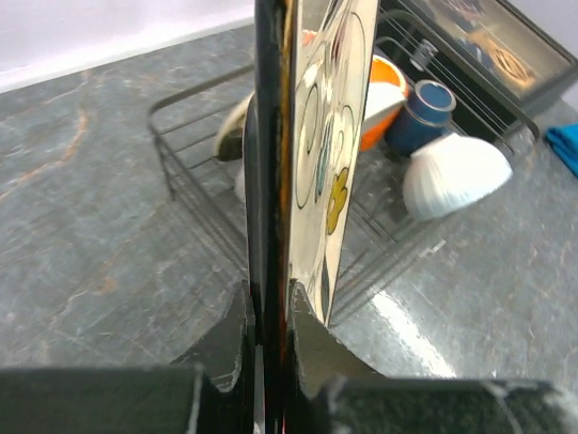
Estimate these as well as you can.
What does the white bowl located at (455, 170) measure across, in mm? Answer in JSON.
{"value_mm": 108}

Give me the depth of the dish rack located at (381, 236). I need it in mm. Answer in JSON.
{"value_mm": 508}

